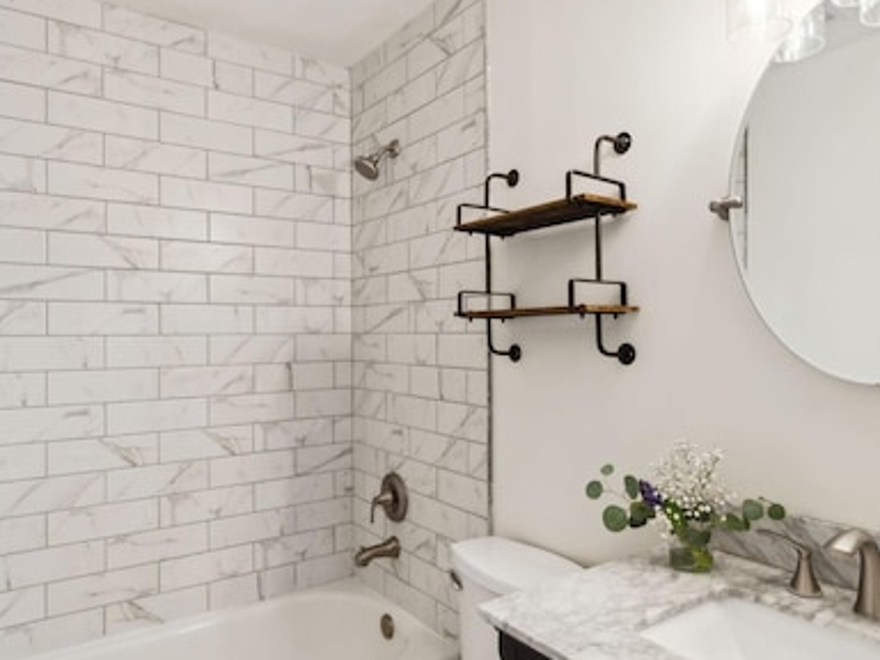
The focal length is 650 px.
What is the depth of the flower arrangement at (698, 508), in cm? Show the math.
Opposite edges: (584, 489), (786, 516)
True span: about 38.8 cm
Span in pixels = sqrt((786 - 584)^2 + (516 - 489)^2) = 204 px
Depth = focal length * true span / span in pixels = 650 * 38.8 / 204 = 123.6 cm
